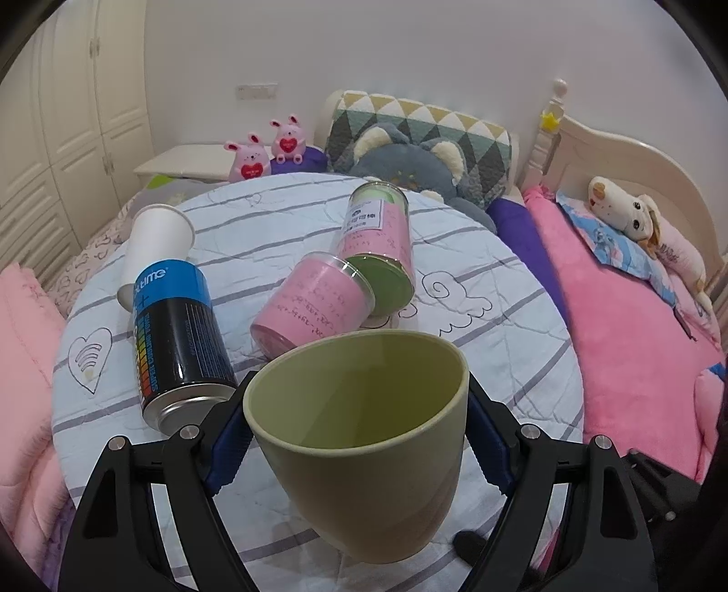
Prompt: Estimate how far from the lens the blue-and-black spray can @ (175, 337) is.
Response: about 132 millimeters

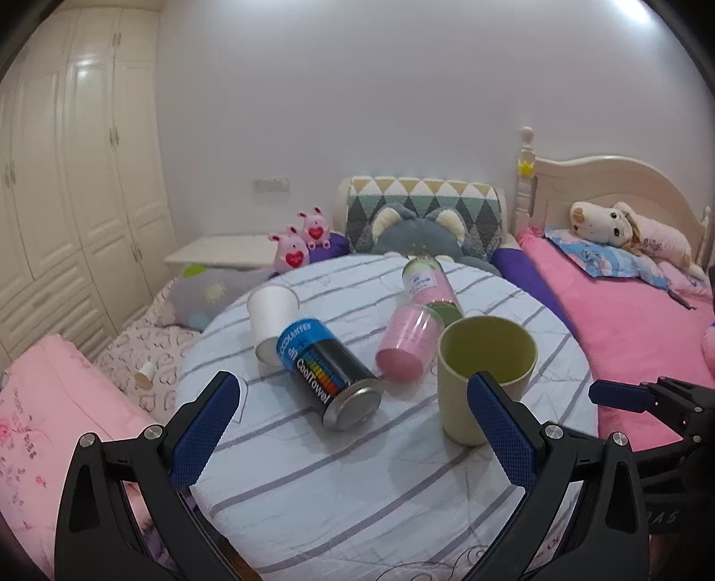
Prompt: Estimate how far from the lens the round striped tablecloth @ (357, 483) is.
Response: about 187 millimeters

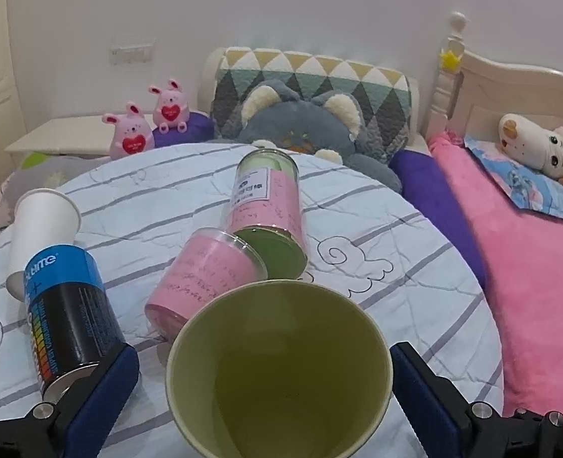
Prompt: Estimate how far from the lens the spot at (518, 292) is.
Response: about 485 millimeters

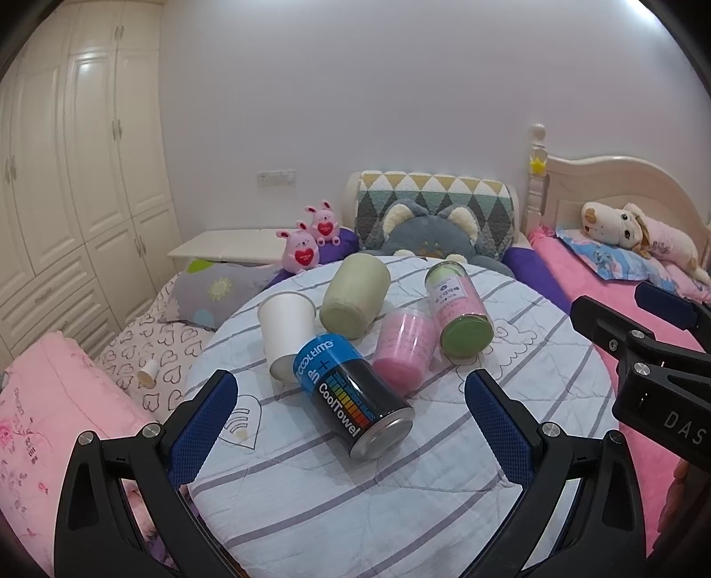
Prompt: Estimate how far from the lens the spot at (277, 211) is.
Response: about 1450 millimeters

